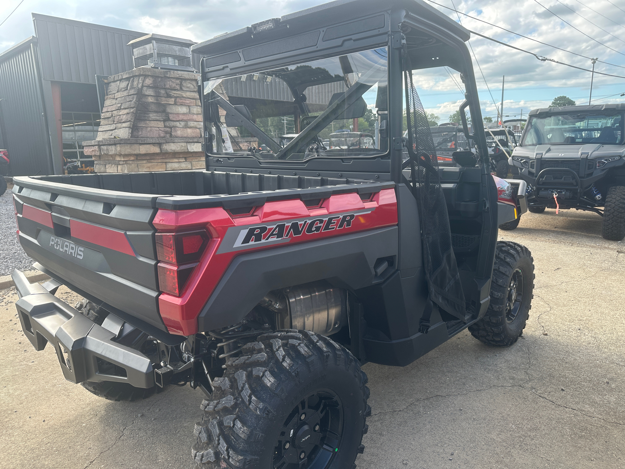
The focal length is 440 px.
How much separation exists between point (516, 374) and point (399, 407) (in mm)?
1056

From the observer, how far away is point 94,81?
45.3 feet

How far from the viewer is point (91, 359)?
1.95 meters

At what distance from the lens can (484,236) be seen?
10.1 ft

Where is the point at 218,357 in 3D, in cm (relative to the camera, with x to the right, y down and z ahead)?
(-47, 61, 219)

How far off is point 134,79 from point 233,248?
8.52 metres

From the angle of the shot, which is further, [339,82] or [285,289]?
[339,82]

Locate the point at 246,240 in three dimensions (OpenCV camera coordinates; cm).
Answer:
(-26, 2, 176)

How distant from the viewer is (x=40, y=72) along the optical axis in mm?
13352

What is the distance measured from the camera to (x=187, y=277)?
1660 millimetres

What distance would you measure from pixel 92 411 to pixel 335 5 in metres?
2.97

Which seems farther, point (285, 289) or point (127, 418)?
point (127, 418)

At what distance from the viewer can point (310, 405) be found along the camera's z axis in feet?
7.07

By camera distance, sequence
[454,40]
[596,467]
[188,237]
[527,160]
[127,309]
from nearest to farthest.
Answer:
[188,237]
[127,309]
[596,467]
[454,40]
[527,160]

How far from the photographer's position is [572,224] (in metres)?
9.34

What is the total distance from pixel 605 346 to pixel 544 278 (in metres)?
2.00

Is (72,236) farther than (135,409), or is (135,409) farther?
(135,409)

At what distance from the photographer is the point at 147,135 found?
8469mm

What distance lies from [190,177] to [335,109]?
4.94 feet

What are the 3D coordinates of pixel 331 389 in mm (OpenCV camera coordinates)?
(88, 728, 2084)

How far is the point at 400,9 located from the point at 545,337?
3184 mm

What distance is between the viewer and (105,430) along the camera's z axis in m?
2.77

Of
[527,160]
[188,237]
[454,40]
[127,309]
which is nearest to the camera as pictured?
[188,237]
